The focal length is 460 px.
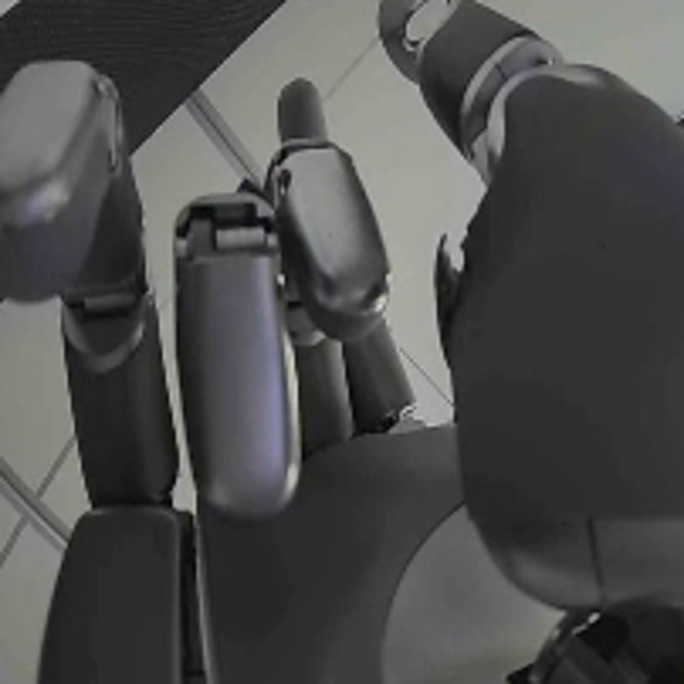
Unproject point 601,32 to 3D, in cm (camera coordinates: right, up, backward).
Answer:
(87.7, 81.0, -121.8)

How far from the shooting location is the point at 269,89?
1223 mm

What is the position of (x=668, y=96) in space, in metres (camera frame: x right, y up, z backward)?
(1.140, 0.630, -1.217)

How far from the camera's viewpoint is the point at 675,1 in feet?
3.335

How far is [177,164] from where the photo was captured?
46.13 inches

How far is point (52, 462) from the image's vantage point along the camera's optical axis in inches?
49.48

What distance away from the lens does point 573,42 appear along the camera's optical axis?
128.5 cm

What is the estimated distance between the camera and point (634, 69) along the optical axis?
1232 mm

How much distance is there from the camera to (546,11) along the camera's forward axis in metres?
1.277

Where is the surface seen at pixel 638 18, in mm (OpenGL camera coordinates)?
(978, 814, -1121)

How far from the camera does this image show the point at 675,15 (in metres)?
1.042

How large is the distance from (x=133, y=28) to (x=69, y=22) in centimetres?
12.6

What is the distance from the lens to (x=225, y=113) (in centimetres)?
117.9
